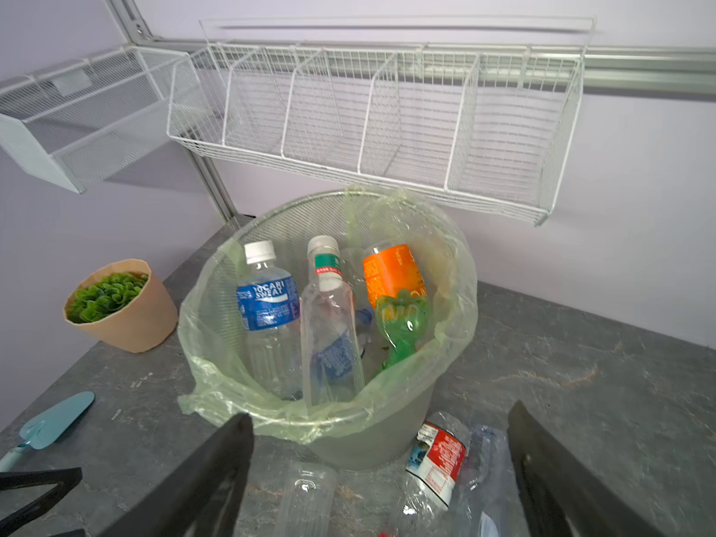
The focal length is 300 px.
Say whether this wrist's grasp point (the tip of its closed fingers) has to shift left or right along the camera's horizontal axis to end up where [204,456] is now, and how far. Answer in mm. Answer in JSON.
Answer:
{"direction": "left", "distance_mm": 44}

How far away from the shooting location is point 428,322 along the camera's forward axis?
0.28 metres

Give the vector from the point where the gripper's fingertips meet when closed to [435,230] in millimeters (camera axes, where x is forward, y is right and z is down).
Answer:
(224, 79, -87)

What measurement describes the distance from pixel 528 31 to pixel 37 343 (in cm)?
90.4

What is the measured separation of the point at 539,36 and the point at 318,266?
357 mm

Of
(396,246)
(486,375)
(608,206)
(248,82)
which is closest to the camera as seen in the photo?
(396,246)

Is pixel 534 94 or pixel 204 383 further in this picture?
pixel 534 94

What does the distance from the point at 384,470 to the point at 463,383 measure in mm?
174

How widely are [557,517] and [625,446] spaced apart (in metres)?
0.50

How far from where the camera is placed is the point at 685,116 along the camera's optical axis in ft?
1.02

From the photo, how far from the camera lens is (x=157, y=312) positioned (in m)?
0.59

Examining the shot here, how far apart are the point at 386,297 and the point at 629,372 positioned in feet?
1.51

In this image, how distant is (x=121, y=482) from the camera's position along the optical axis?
1.577 feet

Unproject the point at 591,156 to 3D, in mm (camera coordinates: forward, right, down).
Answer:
(382, 317, -143)

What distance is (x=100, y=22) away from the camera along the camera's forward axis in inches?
22.08

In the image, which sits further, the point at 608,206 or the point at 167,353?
the point at 167,353

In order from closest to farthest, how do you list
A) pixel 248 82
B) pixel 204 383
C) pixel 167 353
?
pixel 204 383 < pixel 248 82 < pixel 167 353

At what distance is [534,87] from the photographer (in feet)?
1.17

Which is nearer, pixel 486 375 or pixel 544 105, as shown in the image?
pixel 544 105

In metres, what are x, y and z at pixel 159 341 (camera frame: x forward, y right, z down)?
(0.619, -0.381, 0.130)

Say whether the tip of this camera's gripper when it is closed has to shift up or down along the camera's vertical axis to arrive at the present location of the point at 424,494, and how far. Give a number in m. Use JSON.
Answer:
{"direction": "down", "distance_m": 0.231}

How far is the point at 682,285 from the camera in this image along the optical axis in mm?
430

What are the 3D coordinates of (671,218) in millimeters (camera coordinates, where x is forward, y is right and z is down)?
(382, 432, -65)

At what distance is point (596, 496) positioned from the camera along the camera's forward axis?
0.06 m

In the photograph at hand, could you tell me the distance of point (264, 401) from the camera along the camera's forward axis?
0.737 ft

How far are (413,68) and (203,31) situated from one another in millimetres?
395

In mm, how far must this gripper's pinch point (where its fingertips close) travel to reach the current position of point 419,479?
347
